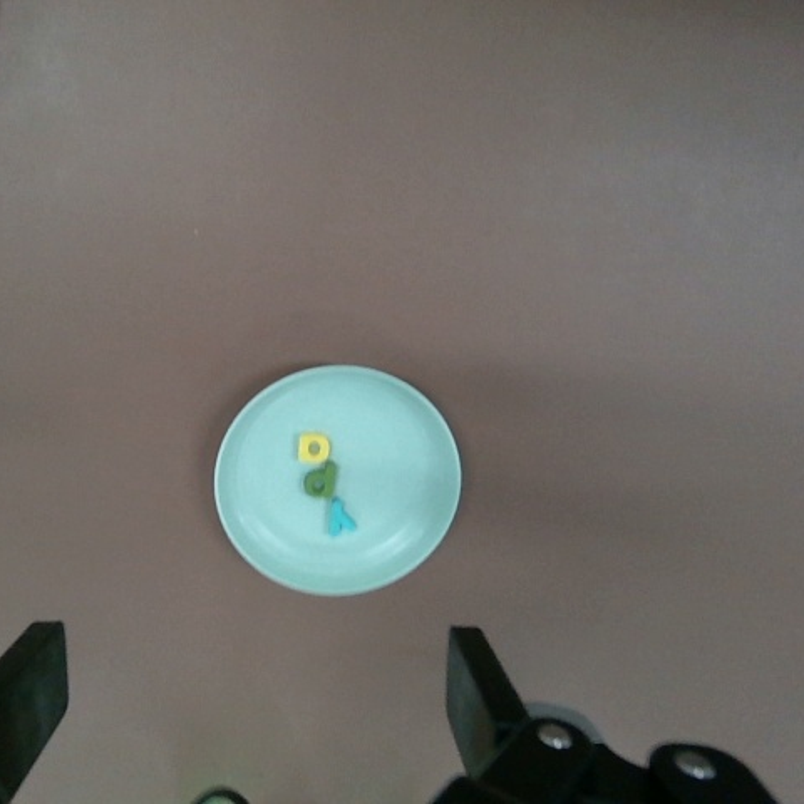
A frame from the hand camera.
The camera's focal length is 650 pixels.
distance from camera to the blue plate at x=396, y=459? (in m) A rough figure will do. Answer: 0.54 m
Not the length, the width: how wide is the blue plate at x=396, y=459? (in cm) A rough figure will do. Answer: 20 cm
